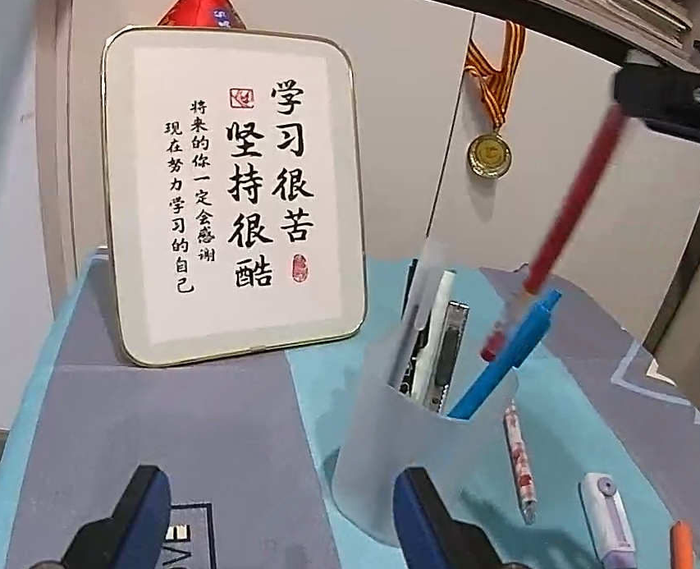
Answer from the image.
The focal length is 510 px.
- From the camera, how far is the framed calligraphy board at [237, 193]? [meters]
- approximately 0.344 meters
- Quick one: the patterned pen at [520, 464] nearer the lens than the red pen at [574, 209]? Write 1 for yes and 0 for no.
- 0
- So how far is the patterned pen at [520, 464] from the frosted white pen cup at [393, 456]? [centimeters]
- approximately 13.3 centimeters
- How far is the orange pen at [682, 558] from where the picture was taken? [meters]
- approximately 0.238 meters
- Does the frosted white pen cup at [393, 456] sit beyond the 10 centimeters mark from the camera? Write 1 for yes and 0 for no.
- 1
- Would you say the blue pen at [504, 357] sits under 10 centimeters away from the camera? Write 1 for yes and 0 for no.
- 0
